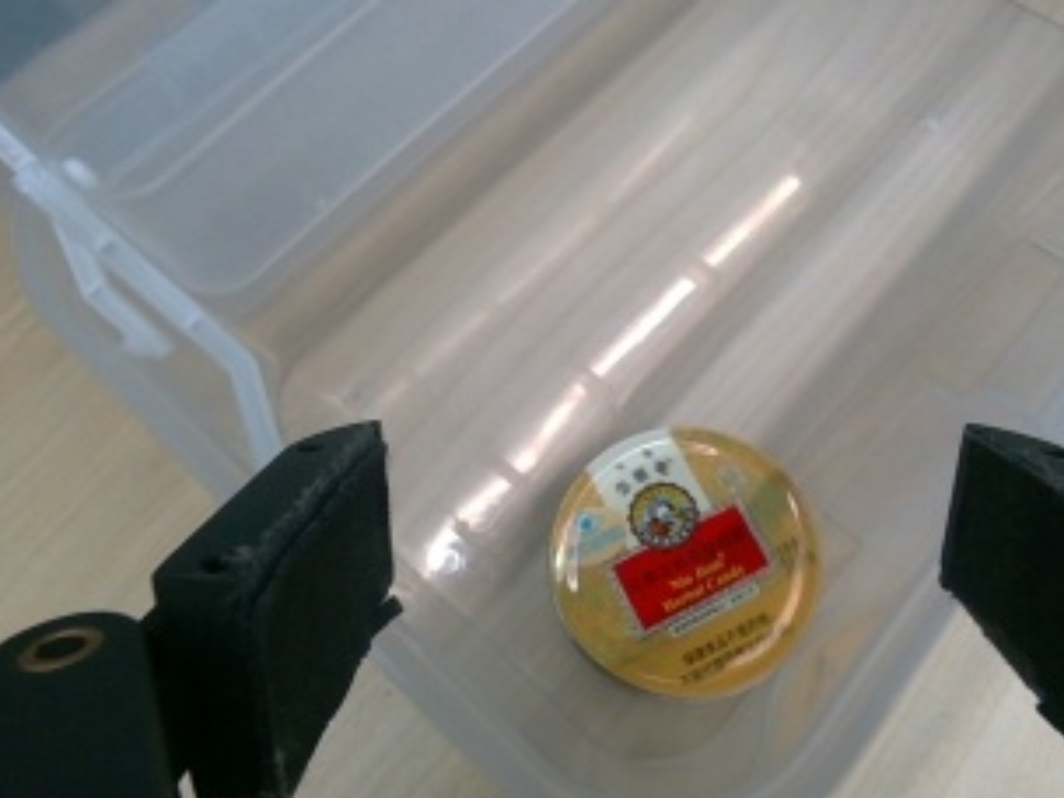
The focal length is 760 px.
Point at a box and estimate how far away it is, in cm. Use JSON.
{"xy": [981, 225], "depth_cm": 25.9}
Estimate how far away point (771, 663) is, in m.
0.190
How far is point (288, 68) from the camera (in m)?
0.297
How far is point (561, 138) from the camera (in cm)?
27.9
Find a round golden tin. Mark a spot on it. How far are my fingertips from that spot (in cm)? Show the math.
Where the fingertips would meet: pixel (667, 470), depth: about 11.4 cm
Round golden tin: pixel (687, 561), depth: about 19.5 cm
Forward = object depth - fingertip depth = 19.5 - 11.4 = 8.1 cm
Right of the fingertips: about 1.2 cm
Down from the fingertips: about 2.9 cm
Distance = sqrt(forward^2 + right^2 + down^2) = sqrt(8.1^2 + 1.2^2 + 2.9^2) = 8.7 cm
